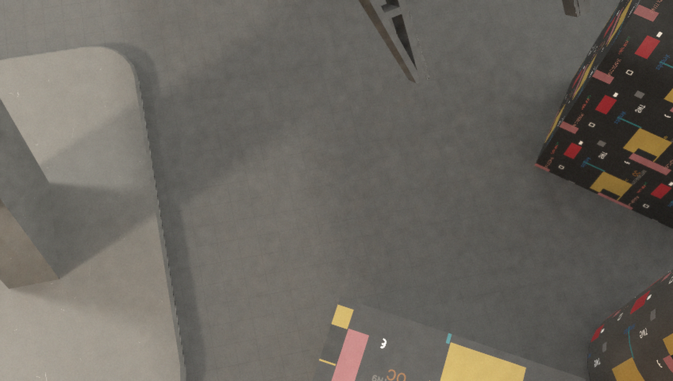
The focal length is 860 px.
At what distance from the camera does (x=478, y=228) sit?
0.476 m

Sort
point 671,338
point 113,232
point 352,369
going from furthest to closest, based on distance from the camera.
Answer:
point 113,232 > point 352,369 > point 671,338

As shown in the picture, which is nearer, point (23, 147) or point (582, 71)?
point (23, 147)

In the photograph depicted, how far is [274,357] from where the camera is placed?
0.440 meters

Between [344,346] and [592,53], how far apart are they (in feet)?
0.674

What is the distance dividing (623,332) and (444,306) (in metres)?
0.094

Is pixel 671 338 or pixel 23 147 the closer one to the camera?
pixel 671 338

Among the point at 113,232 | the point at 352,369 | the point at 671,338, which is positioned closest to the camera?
the point at 671,338

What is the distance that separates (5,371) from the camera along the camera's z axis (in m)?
0.418

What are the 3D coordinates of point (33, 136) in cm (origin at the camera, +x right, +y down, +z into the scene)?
(-16.5, -3.0, 46.9)

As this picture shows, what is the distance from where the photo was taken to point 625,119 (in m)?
0.420

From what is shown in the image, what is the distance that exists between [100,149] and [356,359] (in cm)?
18.2

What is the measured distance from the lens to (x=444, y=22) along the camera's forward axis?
0.529 m

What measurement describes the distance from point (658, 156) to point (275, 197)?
0.658 ft

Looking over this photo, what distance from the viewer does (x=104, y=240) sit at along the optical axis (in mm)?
448

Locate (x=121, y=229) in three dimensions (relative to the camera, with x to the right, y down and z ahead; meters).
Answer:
(-0.113, 0.021, 0.451)

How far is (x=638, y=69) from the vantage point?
1.264 ft

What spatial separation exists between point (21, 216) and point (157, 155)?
11.6cm

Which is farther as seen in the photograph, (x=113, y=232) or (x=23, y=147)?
(x=113, y=232)

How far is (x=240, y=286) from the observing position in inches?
17.84

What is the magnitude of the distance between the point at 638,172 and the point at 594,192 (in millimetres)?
39

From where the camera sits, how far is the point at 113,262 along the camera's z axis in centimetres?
44.4

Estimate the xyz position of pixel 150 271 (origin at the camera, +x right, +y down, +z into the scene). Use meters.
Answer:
(-0.096, 0.041, 0.443)
